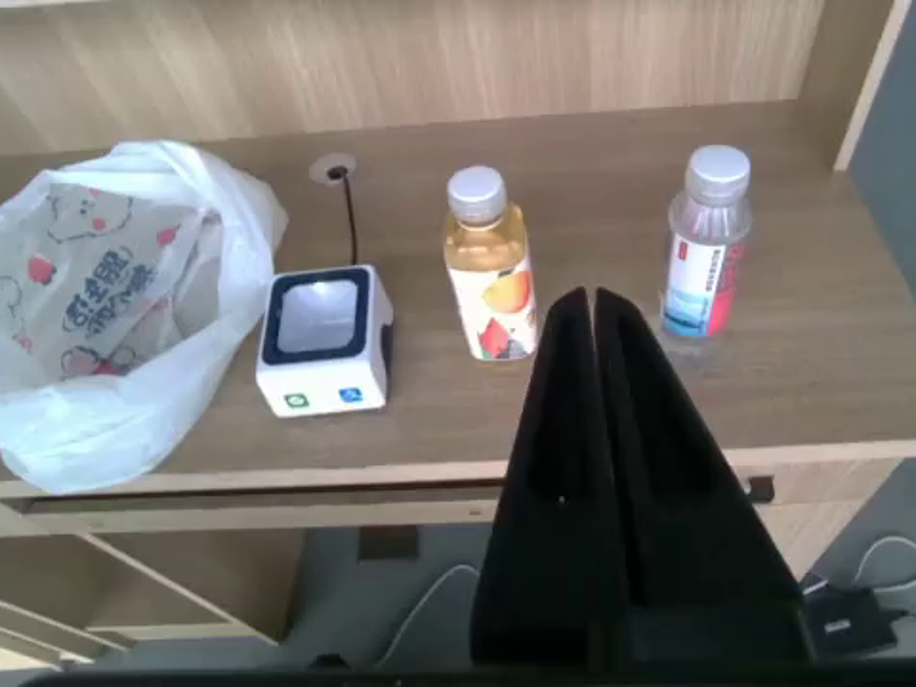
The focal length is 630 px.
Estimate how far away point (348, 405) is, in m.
0.519
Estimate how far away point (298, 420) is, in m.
0.526
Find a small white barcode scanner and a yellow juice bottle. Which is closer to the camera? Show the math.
Small white barcode scanner: pixel (323, 340), depth ≈ 50.4 cm
Yellow juice bottle: pixel (485, 266), depth ≈ 44.4 cm
Depths: 44.4 < 50.4
Closer: yellow juice bottle
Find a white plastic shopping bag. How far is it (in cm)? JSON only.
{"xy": [90, 325], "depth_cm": 59.3}
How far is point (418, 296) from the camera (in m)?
0.608
